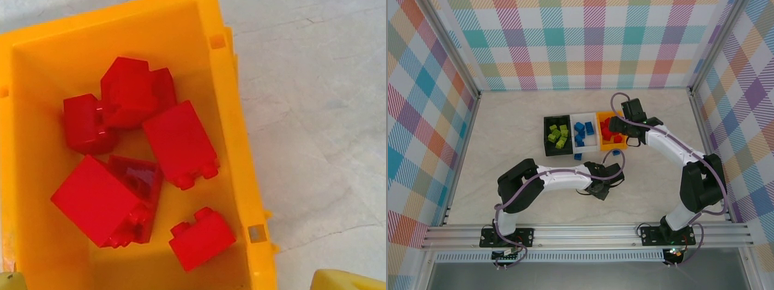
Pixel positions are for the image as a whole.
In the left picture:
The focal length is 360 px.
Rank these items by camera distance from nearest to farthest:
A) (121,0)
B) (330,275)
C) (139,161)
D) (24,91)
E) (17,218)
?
1. (330,275)
2. (17,218)
3. (24,91)
4. (139,161)
5. (121,0)

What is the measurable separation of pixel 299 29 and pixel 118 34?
0.417ft

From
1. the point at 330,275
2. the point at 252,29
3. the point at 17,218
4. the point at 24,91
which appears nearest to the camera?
the point at 330,275

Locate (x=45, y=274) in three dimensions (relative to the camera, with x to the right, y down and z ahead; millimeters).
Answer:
(-77, 68, 181)

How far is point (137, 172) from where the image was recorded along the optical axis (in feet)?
0.736

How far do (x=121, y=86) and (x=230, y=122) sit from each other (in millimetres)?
71

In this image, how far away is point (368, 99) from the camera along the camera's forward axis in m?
0.233

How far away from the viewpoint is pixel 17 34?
188 millimetres

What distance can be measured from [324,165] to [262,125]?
0.045 meters

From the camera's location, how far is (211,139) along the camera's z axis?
23.6cm

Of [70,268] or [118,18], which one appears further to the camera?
[70,268]

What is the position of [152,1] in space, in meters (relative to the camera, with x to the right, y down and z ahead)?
(-0.021, -0.073, 0.185)

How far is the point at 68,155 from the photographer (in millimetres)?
227

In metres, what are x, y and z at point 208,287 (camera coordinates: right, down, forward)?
(0.009, 0.086, 0.219)

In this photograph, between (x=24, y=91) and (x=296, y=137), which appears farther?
(x=296, y=137)

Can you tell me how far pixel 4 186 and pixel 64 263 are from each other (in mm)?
61

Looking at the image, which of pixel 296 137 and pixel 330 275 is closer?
pixel 330 275

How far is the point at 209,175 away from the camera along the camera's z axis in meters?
0.220

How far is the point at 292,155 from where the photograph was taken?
232mm

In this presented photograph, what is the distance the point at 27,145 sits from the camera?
0.186 m

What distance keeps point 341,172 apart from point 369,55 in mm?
77

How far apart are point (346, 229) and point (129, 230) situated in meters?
0.126

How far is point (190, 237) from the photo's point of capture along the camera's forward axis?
0.643ft
